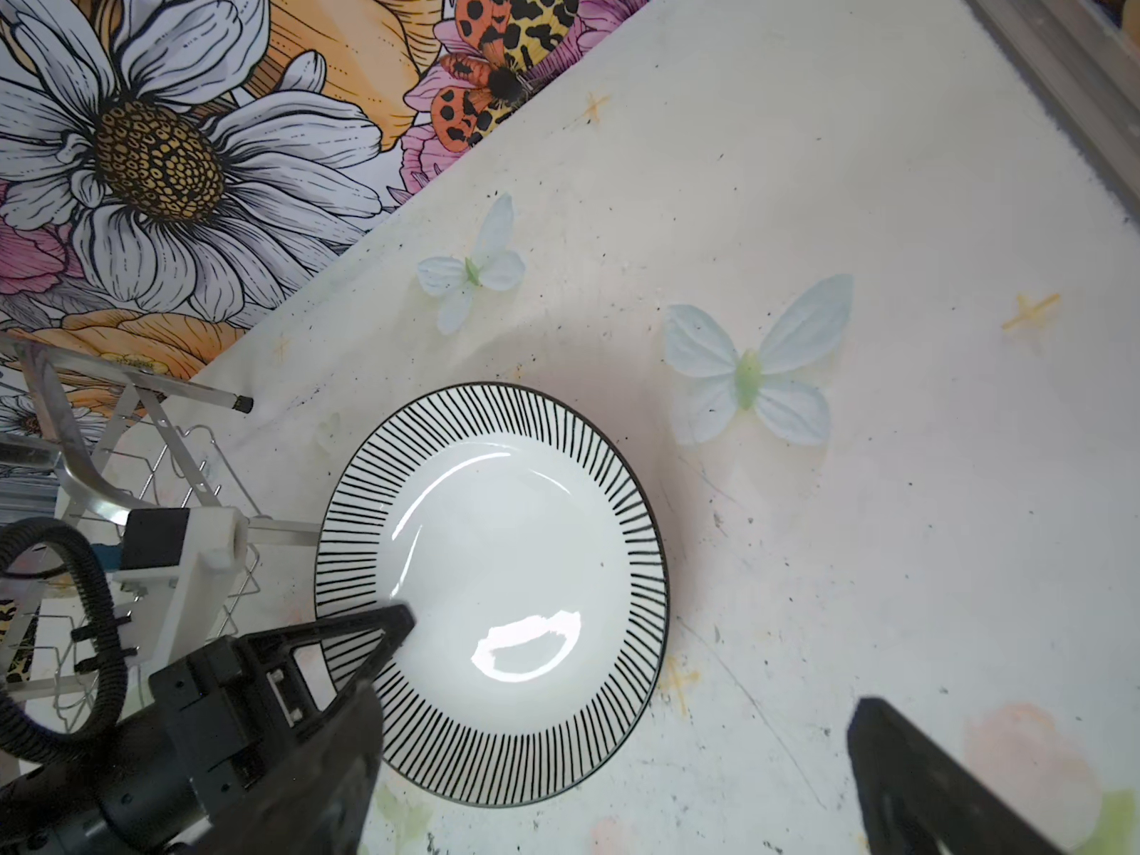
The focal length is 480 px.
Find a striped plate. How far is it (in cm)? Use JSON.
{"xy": [489, 518], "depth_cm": 30.3}
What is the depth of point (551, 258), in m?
0.37
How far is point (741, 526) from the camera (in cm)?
25.7
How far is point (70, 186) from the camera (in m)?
0.38
